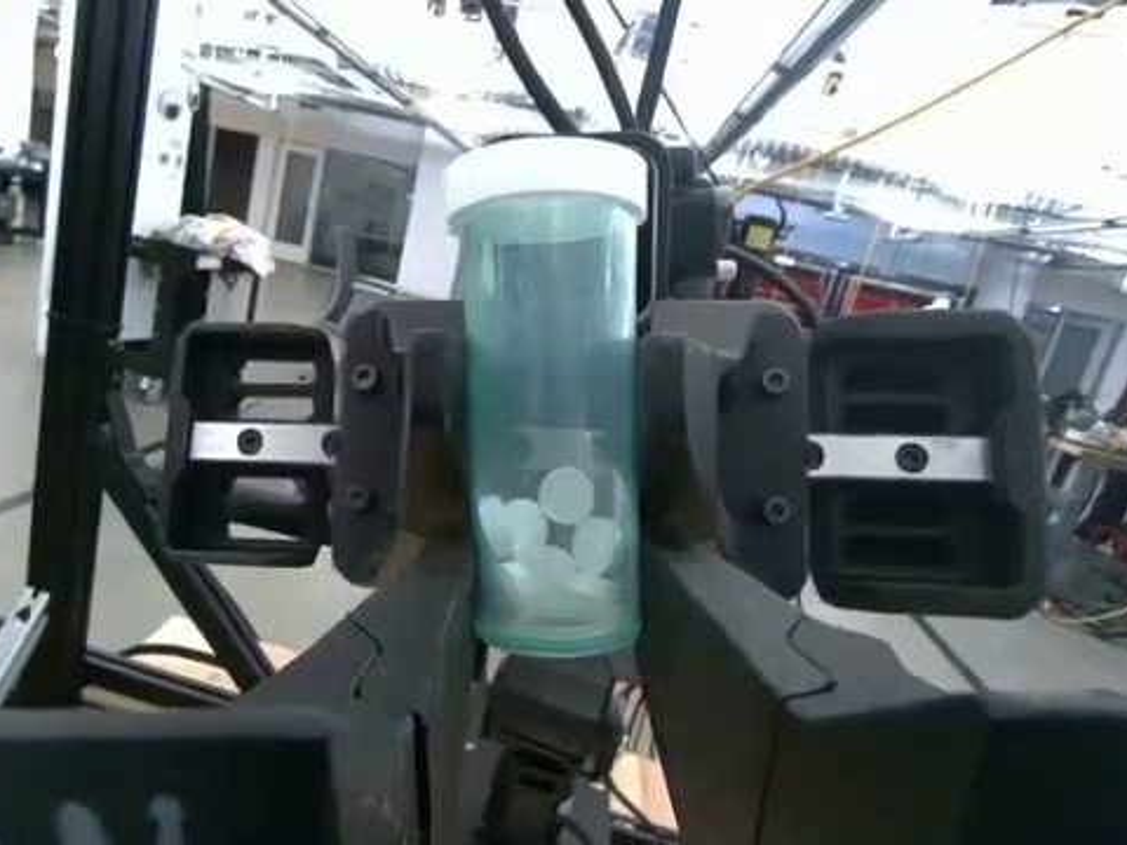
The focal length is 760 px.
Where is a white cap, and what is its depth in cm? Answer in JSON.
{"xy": [569, 165], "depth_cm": 9.1}
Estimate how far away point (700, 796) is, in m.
0.078
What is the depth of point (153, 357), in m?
4.167
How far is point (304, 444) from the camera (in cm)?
17.7
